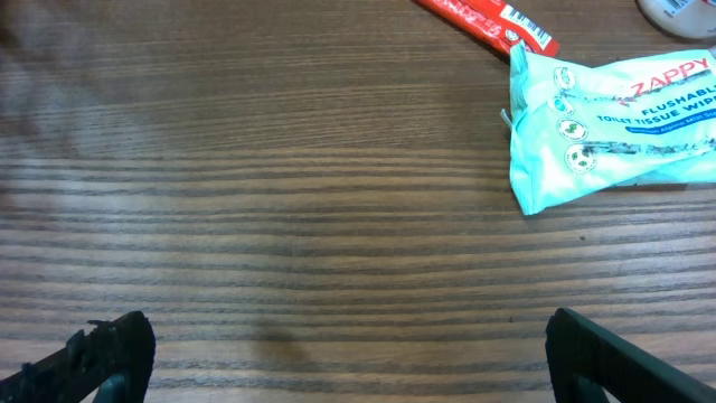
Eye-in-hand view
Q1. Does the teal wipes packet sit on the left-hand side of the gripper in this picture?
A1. No.

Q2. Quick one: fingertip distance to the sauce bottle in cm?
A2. 29.4 cm, roughly.

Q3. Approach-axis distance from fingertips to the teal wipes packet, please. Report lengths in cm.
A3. 10.3 cm along the approach axis.

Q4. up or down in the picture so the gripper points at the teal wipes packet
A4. Up, in the camera frame.

